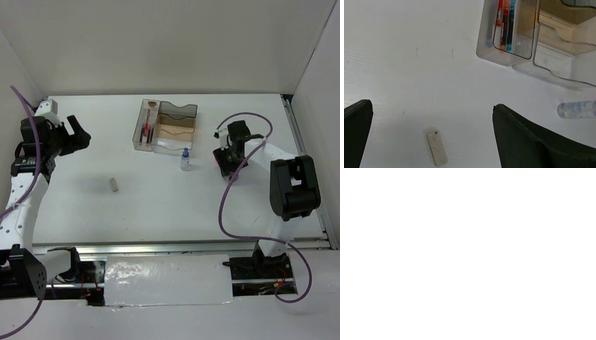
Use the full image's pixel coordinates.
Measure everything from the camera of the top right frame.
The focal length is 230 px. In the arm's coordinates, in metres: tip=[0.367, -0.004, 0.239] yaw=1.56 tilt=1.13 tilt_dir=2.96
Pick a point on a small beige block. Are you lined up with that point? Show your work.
Small beige block: at (437, 147)
Going straight down, the gripper lands at: (387, 121)
Error right in the picture ~ 0.079 m
Error up in the picture ~ -0.040 m
Picture right, in the arm's axes = (cos(yaw), sin(yaw)) = (cos(1.56), sin(1.56)) = (0.011, 1.000)
Picture up, in the arm's axes = (-sin(yaw), cos(yaw)) = (-1.000, 0.011)
Move = error right * picture right + error up * picture up = 0.079 * (0.011, 1.000) + (-0.040) * (-1.000, 0.011) = (0.041, 0.079) m
New position = tip + move = (0.367, -0.004) + (0.041, 0.079) = (0.408, 0.075) m
Distance to move = sqrt(0.041**2 + 0.079**2) = 0.089 m
Lined up (within 0.02 m)? 0.089 >= 0.02, so no
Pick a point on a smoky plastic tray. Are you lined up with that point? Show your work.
Smoky plastic tray: at (535, 25)
Going straight down, the gripper lands at: (387, 121)
Error right in the picture ~ 0.239 m
Error up in the picture ~ 0.168 m
Picture right, in the arm's axes = (cos(yaw), sin(yaw)) = (cos(1.56), sin(1.56)) = (0.011, 1.000)
Picture up, in the arm's axes = (-sin(yaw), cos(yaw)) = (-1.000, 0.011)
Move = error right * picture right + error up * picture up = 0.239 * (0.011, 1.000) + 0.168 * (-1.000, 0.011) = (-0.165, 0.241) m
New position = tip + move = (0.367, -0.004) + (-0.165, 0.241) = (0.202, 0.237) m
Distance to move = sqrt((-0.165)**2 + 0.241**2) = 0.292 m
Lined up (within 0.02 m)? 0.292 >= 0.02, so no
